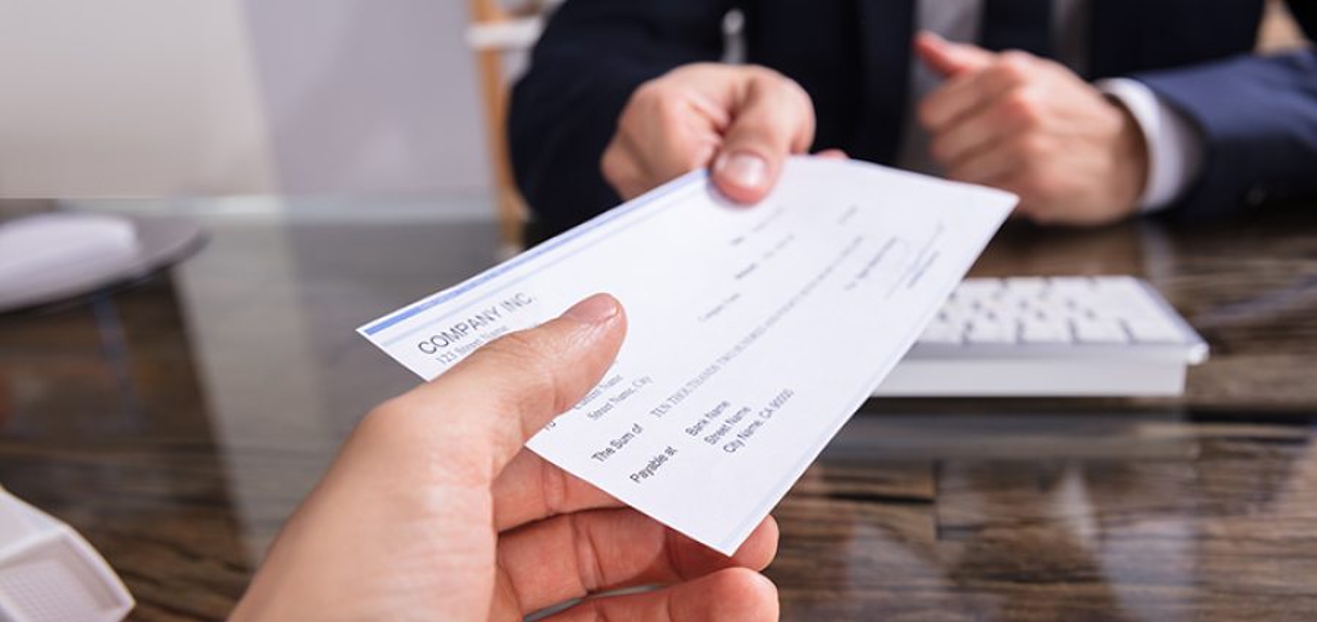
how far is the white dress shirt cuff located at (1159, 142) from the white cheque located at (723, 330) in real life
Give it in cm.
36 centimeters.
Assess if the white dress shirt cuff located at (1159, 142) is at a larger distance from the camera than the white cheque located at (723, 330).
Yes.
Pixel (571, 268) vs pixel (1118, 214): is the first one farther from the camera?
No.
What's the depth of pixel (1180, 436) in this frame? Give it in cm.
38 centimeters.
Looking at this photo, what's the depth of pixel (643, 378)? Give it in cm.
31 centimeters.
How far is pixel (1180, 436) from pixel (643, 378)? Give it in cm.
19 centimeters.
